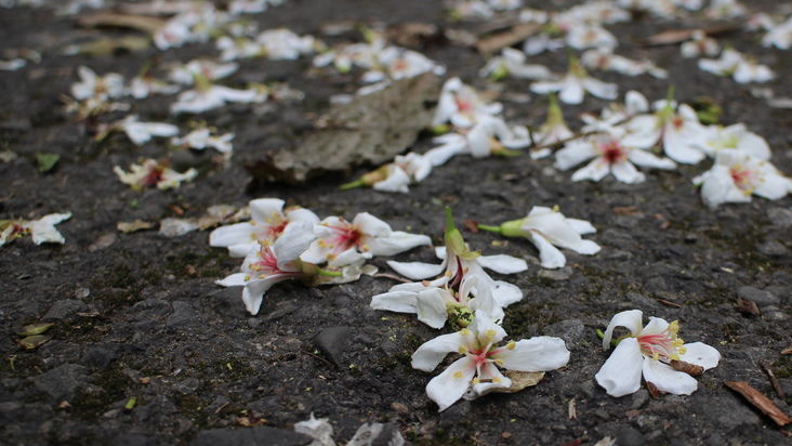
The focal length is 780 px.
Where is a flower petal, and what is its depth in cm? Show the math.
Position in the image: (536, 355)
Opposite edges: (495, 358), (569, 352)
Apparent size = sqrt((569 - 495)^2 + (358 - 352)^2) = 74 px
True size ≈ 2.1 cm
Depth = focal length * true size / apparent size = 780 * 2.1 / 74 = 22.1 cm
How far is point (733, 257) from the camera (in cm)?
27.9
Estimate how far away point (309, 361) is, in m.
0.222
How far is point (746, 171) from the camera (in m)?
0.325
